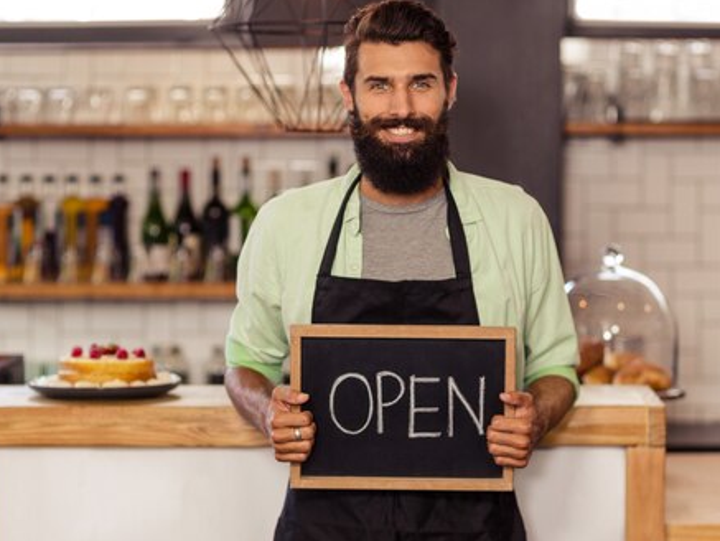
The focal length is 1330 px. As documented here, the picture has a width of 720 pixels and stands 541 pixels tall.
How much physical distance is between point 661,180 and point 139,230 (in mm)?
2145

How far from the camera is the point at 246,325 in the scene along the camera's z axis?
8.34ft

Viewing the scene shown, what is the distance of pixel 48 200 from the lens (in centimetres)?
548

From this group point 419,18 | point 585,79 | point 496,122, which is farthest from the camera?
point 585,79

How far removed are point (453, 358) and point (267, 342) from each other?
43 centimetres

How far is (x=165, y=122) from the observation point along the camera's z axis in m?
5.21

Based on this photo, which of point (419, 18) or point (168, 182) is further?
point (168, 182)

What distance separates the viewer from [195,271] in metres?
5.27

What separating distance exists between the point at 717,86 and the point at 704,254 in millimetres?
719

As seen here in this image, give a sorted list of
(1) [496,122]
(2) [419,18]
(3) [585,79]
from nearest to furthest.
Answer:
(2) [419,18]
(1) [496,122]
(3) [585,79]

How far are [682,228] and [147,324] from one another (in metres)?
2.24

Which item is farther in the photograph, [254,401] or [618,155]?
[618,155]

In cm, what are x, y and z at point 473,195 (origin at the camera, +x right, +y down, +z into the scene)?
(22, -14, 252)

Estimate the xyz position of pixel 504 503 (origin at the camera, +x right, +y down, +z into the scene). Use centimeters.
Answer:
(26, 42, 241)

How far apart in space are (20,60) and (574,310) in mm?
3147

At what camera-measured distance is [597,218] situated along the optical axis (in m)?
5.37

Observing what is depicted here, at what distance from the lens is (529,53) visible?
3.88 m

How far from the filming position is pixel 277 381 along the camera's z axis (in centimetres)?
260

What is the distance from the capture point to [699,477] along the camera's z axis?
128 inches

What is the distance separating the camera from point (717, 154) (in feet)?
17.6

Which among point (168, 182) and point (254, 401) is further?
point (168, 182)

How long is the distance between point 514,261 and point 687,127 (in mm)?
2762

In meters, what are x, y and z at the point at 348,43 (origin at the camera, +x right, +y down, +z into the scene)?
(-0.02, -0.42, 2.48)
